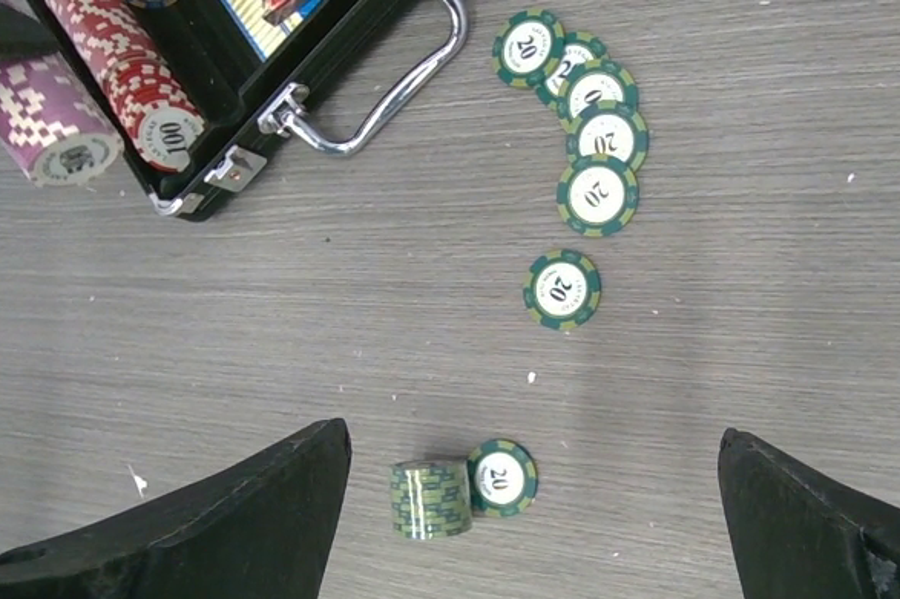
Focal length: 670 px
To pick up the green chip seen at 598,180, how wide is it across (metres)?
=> 0.040 meters.
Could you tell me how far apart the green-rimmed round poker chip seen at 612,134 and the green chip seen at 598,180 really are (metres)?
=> 0.023 meters.
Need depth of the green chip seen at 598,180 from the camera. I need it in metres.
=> 0.321 meters.
